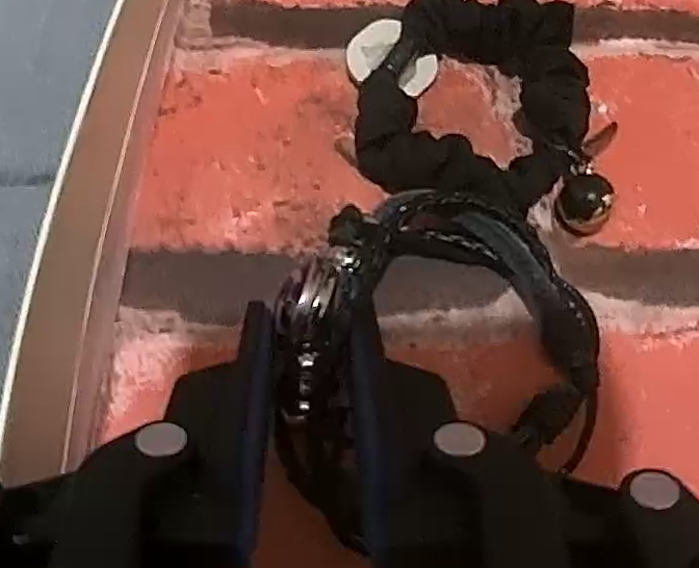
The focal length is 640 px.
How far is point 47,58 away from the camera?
167 millimetres

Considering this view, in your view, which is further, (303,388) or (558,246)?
(558,246)

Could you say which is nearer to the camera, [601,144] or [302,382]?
[302,382]

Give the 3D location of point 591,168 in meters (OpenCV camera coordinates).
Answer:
(0.060, -0.026, 0.148)

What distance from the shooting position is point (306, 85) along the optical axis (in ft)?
0.54

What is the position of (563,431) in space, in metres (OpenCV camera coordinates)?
(0.045, 0.032, 0.128)

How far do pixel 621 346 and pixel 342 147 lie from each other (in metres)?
0.08

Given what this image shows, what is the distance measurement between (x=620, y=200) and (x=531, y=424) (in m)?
0.06

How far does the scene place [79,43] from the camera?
0.17 m

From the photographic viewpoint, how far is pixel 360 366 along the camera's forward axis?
0.332 ft

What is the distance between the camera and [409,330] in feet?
0.45

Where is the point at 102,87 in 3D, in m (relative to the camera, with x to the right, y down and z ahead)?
(-0.055, -0.042, 0.129)

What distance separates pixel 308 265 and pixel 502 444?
55 mm

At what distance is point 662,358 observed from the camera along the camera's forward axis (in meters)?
0.13

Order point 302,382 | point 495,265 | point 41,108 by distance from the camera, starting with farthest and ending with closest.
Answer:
point 41,108
point 495,265
point 302,382

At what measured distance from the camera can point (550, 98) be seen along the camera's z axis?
146 mm

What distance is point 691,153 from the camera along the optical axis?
0.503 ft

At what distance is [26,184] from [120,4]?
54 millimetres

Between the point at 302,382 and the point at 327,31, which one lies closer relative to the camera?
the point at 302,382

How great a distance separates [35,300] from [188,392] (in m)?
0.04

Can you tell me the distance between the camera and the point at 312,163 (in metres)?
0.15

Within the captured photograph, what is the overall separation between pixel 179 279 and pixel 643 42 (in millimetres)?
147

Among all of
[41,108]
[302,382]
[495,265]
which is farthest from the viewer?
[41,108]
